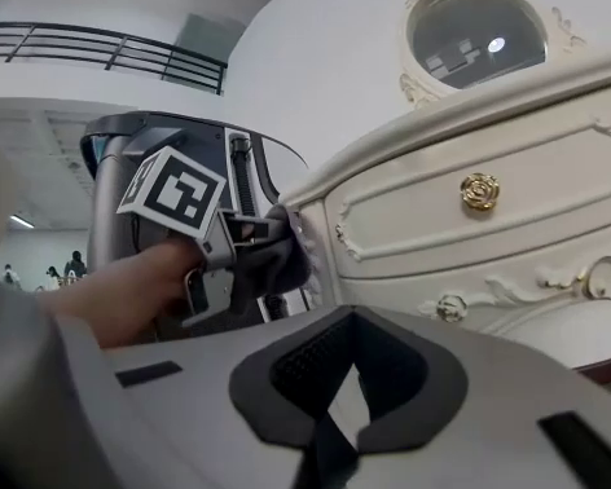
- Next: the point at (199, 229) or the point at (313, 105), which is closer to the camera?
= point at (199, 229)
- Give an estimate of the distance between the point at (346, 170) and the point at (369, 137). I need it in centimeters.
= 5
- Has the point at (513, 130) got more than 4 centimetres of space between it and the camera?
= Yes.
- Range to the point at (369, 137)? I need it in centimeters.
= 17
- Give me the depth of the point at (346, 170). I need it in centimeters.
= 21
- Checking: how far is the point at (500, 119) from my camera right now? I need it in centimeters.
= 9
- the depth at the point at (416, 159)? I need it in centimeters.
= 15
- dist the point at (199, 229) to the point at (500, 119)? I need it in centimeters.
= 28
